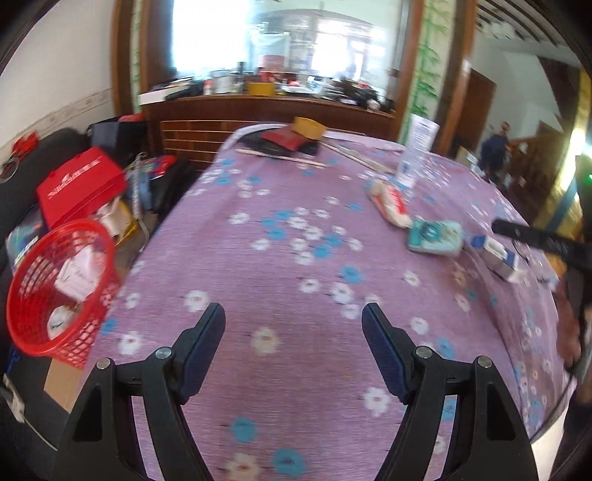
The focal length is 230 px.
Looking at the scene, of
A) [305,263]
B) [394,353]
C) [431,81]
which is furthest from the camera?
[431,81]

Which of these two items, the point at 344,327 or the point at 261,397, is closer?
the point at 261,397

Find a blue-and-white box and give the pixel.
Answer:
[500, 255]

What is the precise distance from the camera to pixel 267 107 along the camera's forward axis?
77.4 centimetres

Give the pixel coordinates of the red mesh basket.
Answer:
(59, 289)

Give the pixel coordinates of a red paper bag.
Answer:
[80, 185]

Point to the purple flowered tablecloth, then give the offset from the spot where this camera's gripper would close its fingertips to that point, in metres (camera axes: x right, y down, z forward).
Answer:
(296, 259), offset (0.003, -0.020, 0.131)

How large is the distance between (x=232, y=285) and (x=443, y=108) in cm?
113.0

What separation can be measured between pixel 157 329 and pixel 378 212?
1.143 feet

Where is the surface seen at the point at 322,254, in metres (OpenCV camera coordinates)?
(0.034, 0.010, 0.272)

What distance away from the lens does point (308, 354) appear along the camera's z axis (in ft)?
0.596

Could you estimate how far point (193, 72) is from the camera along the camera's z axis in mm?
845

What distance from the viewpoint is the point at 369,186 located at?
41.7 cm

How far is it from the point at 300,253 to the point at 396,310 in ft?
0.424

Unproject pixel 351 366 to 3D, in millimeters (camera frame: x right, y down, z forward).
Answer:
(50, 105, 174)

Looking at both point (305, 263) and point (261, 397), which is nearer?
point (261, 397)

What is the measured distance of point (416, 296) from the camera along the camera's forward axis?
236 millimetres

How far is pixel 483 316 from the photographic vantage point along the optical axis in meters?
0.215

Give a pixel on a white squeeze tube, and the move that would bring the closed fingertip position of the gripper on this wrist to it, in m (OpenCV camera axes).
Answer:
[416, 148], offset (0.256, -0.240, 0.264)

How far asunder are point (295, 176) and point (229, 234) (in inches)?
7.62

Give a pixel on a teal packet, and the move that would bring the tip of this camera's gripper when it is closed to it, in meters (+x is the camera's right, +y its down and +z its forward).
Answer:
[435, 237], offset (0.194, -0.047, 0.140)

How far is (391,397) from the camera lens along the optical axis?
15.2cm

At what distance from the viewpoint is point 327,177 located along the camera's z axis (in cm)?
42.1
